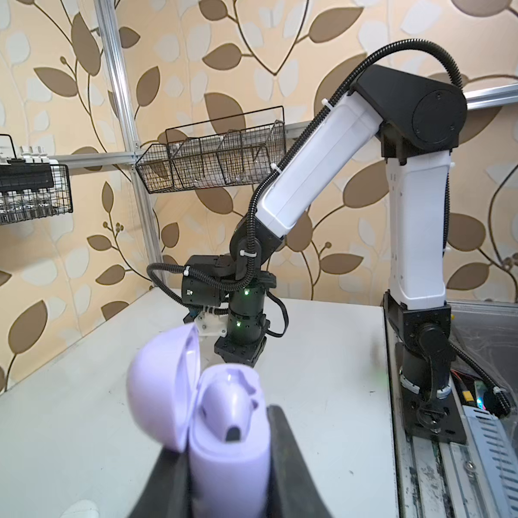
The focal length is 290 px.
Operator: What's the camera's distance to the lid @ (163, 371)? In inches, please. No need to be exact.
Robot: 3 inches
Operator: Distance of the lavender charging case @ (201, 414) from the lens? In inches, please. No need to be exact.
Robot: 3 inches
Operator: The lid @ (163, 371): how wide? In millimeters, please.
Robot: 18 millimeters
